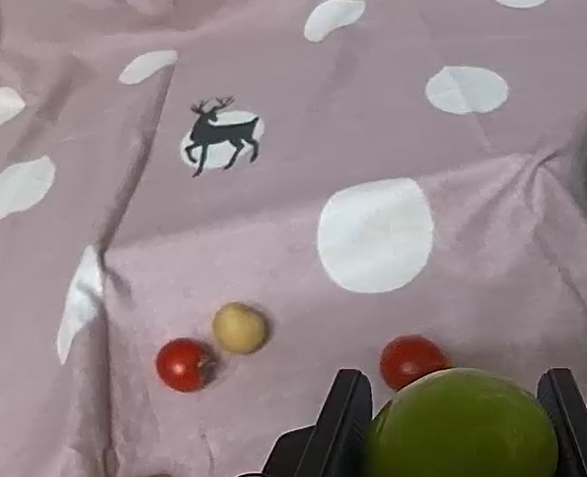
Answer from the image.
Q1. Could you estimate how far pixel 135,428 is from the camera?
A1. 27 cm

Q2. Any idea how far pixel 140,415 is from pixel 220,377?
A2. 5 cm

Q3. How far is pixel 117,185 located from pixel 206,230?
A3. 11 cm

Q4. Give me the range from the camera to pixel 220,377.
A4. 29 cm

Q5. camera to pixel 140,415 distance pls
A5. 27 cm

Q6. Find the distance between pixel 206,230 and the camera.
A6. 32 cm

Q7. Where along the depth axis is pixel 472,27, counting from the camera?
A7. 48 cm

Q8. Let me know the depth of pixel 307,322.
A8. 30 cm

